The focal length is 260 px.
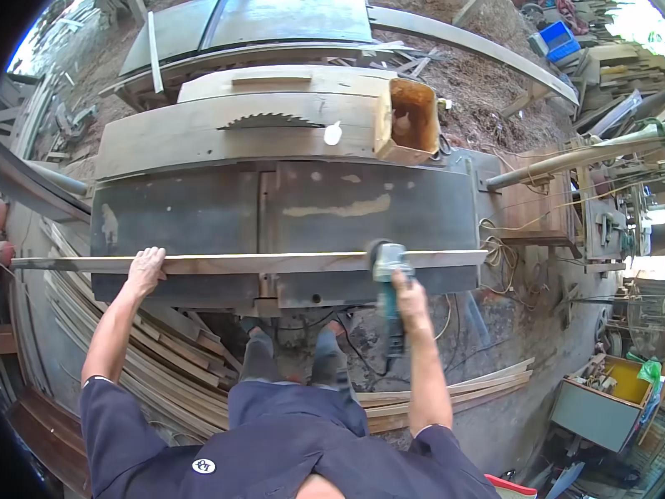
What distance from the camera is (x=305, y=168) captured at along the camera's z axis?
0.625 meters

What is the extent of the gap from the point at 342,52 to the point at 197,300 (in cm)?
106.9

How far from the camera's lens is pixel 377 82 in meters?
0.612

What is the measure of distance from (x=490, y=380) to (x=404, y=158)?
1.924m

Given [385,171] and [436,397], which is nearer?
[436,397]

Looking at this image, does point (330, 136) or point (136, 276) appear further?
point (330, 136)

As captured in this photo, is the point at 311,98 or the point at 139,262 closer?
the point at 139,262

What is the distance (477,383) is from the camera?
1.536 m

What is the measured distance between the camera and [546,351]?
1664 mm

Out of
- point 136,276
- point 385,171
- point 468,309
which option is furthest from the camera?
point 468,309

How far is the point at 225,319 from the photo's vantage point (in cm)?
145.6

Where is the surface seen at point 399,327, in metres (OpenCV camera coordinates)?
(0.134, 0.161, 0.495)

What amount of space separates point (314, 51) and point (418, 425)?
1.266 metres

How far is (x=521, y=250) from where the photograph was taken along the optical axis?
1.601 m

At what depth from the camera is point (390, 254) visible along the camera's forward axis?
0.540m

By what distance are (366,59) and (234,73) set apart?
57.2cm

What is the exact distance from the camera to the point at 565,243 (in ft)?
3.929

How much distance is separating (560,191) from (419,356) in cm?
155.9

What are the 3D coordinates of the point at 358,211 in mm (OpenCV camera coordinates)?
(64, -96, 636)

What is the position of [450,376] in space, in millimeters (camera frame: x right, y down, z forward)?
(804, 904, 1496)

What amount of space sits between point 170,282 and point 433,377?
68.3cm

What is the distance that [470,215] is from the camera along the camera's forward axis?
0.694 m

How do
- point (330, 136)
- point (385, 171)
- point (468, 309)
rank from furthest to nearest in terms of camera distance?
1. point (468, 309)
2. point (385, 171)
3. point (330, 136)
